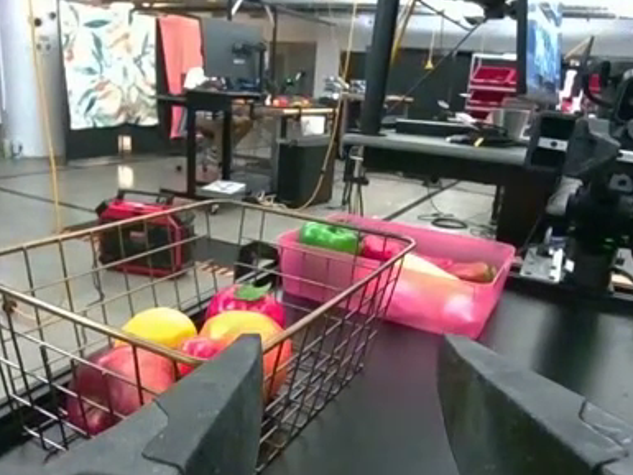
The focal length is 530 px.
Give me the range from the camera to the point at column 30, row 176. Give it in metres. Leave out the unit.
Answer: 5.033
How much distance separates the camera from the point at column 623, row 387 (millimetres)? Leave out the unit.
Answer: 486
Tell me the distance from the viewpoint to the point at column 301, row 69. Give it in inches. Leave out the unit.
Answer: 224.8
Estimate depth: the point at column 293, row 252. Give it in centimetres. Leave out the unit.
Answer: 62.8
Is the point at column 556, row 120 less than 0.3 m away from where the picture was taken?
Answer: no
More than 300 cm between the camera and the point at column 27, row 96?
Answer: yes
